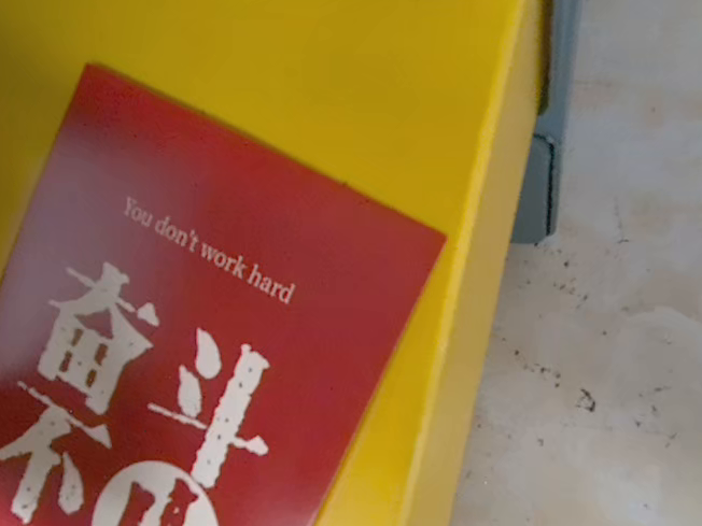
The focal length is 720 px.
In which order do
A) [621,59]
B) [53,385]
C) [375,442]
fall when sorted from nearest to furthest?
[375,442] → [53,385] → [621,59]

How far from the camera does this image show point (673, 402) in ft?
0.669

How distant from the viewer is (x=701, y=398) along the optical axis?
0.202 meters

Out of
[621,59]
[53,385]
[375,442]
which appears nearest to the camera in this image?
[375,442]

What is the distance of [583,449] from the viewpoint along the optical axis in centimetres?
20.7

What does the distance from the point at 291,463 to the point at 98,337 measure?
0.047 metres

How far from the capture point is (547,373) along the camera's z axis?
215 millimetres

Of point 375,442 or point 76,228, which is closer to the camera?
point 375,442

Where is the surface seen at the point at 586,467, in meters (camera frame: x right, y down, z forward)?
(0.068, 0.056, 0.206)

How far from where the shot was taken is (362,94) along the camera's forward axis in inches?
5.33

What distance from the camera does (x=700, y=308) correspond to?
20.8 cm

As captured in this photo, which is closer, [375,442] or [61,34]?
[375,442]

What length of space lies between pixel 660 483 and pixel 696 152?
92mm

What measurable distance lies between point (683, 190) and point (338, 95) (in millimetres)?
130

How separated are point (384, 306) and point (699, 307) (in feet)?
0.402

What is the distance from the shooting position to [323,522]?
0.422ft

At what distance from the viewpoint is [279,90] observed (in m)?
0.141

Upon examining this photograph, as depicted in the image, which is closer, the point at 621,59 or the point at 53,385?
the point at 53,385

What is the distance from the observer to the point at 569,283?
0.220 m

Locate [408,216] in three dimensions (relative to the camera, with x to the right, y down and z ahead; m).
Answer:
(0.010, -0.007, 0.131)

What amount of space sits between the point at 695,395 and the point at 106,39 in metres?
0.174

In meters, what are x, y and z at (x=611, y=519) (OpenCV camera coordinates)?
(0.073, 0.068, 0.201)

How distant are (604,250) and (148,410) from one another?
0.144 metres
